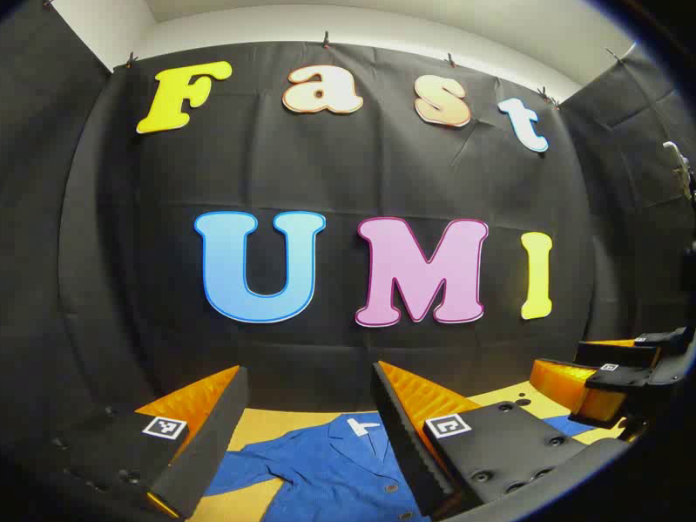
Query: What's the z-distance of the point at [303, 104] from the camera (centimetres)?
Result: That's 69.6cm.
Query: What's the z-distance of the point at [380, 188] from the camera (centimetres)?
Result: Estimated at 72.1cm.
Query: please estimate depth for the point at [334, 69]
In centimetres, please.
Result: About 72.1cm.
